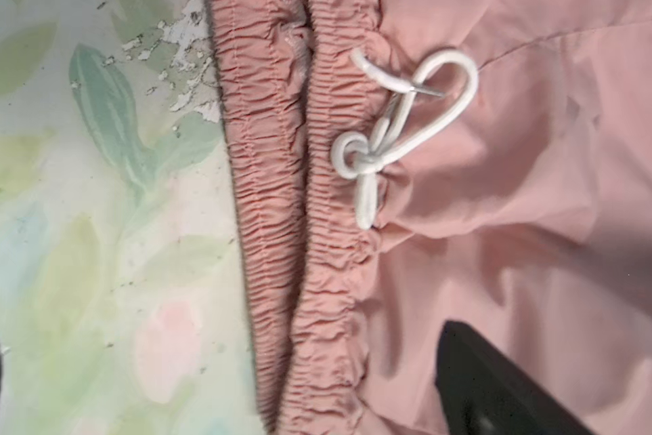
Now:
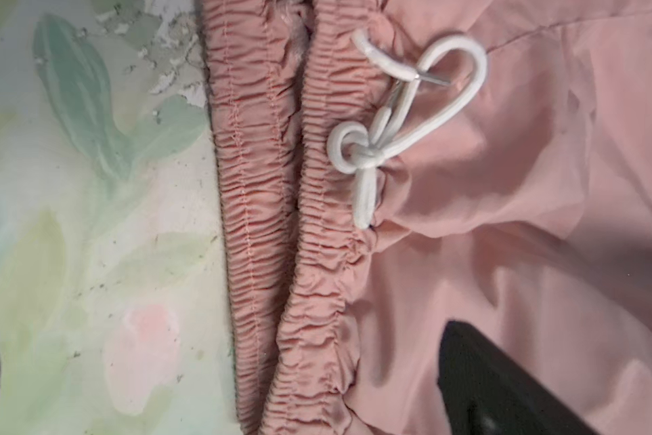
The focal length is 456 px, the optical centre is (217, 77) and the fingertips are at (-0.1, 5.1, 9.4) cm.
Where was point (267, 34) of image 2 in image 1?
[273, 55]
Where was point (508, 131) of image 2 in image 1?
[508, 137]
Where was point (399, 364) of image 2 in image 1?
[407, 358]
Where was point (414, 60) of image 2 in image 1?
[410, 74]
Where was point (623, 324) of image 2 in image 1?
[637, 323]
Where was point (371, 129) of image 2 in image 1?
[371, 138]
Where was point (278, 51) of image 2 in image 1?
[284, 70]
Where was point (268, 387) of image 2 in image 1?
[284, 379]
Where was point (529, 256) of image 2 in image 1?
[537, 257]
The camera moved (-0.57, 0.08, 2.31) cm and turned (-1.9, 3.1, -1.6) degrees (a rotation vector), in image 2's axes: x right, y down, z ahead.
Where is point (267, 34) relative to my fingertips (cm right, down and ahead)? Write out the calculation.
In image 1: (273, 55)
Lens distortion: small
With the camera's turn undone = (273, 55) rotated by (1.9, -3.1, 1.6) degrees = (249, 41)
Disparity in x = 249 - 267 = -18 px
Pixels from centre = 249 - 217 = 32 px
Depth = (focal length * move right - pixels from centre * move ahead) / disparity = (456 * (-0.57) - 32 * 2.31) / (-18) = (-259.92 - 73.92) / (-18) = -333.84 / (-18) = 18.5 cm
Right of the camera: about 2.1 cm
Down from the camera: about -1.6 cm
Offset = (right, down, depth) - fingertips = (2.1, -1.6, 18.5) - (-0.1, 5.1, 9.4) = (2.2, -6.7, 9.1) cm
If I closed now, would that point be between the fingertips? no
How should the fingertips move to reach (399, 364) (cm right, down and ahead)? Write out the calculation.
In image 1: (407, 358)
Lens distortion: small
With the camera's turn undone = (407, 358) rotated by (1.9, -3.1, 1.6) degrees = (368, 337)
Disparity in x = 368 - 399 = -31 px
Pixels from centre = 368 - 217 = 151 px
Depth = (focal length * move right - pixels from centre * move ahead) / disparity = (456 * (-0.57) - 151 * 2.31) / (-31) = (-259.92 - 348.81) / (-31) = -608.73 / (-31) = 19.6 cm
Right of the camera: about 7.9 cm
Down from the camera: about 11.5 cm
Offset = (right, down, depth) - fingertips = (7.9, 11.5, 19.6) - (-0.1, 5.1, 9.4) = (8.0, 6.4, 10.2) cm
If I closed now, would that point be between the fingertips? no
